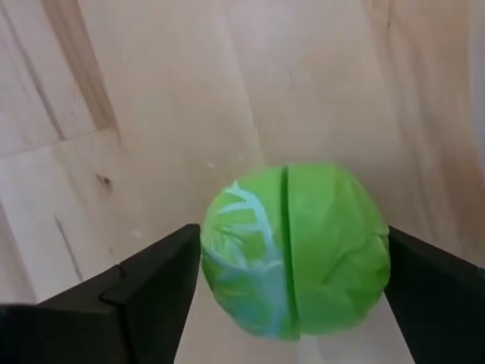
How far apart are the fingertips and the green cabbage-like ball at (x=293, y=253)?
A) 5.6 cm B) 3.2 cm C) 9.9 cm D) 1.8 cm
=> B)
